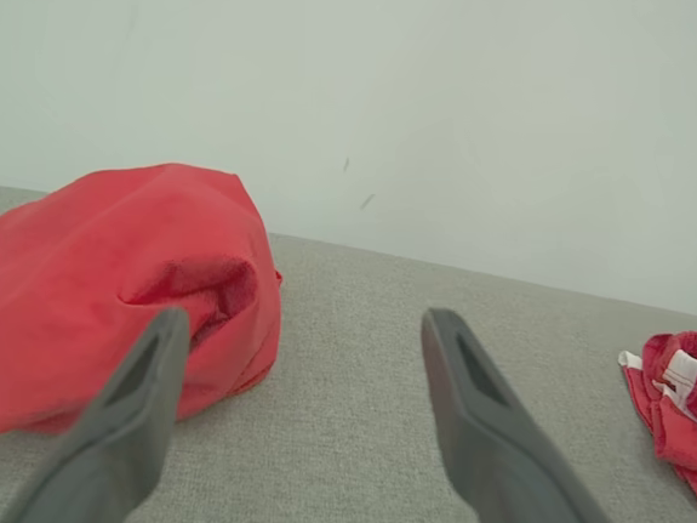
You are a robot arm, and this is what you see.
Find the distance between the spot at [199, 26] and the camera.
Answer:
The spot at [199, 26] sits about 0.529 m away.
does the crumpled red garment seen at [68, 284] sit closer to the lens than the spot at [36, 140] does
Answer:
yes
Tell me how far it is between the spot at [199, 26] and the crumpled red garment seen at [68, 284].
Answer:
Roughly 0.382 m.
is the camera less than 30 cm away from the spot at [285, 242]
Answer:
no
